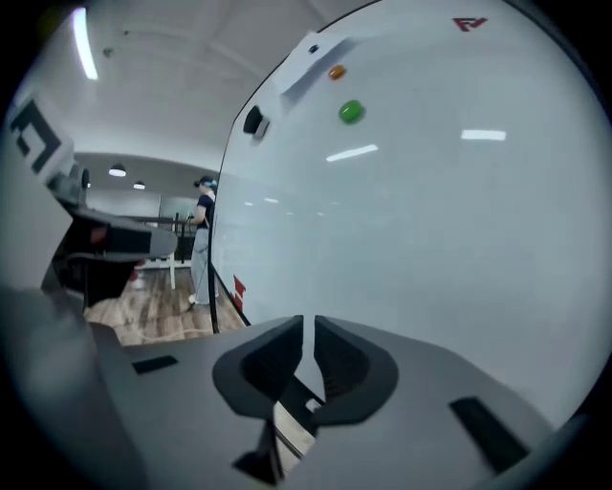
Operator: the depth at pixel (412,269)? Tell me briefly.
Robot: Maybe 0.100 metres.
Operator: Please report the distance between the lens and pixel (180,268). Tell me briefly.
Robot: 2.739 metres from the camera.
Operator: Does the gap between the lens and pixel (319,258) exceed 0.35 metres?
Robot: nope
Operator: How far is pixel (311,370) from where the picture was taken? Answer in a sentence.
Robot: It's roughly 0.173 metres from the lens.
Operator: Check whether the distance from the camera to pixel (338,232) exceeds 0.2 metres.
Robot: nope
